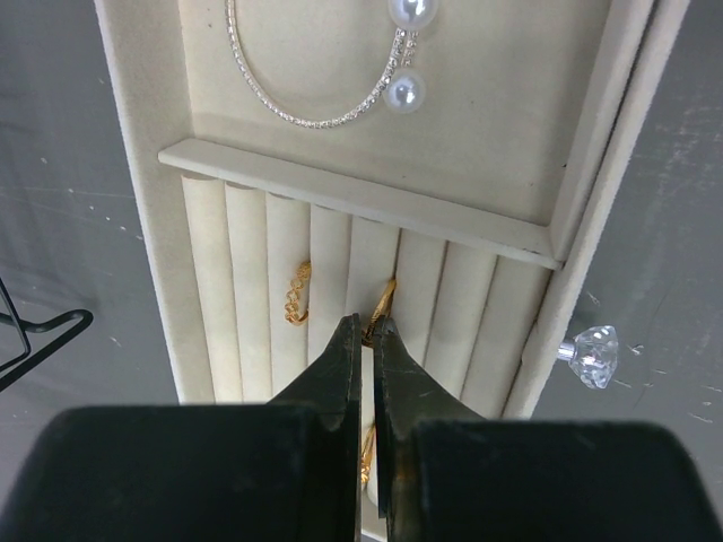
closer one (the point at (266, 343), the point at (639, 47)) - The point at (639, 47).
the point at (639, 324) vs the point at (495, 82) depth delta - 2 centimeters.
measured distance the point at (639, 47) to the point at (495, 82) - 3 centimeters.
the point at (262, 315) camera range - 17 centimeters.
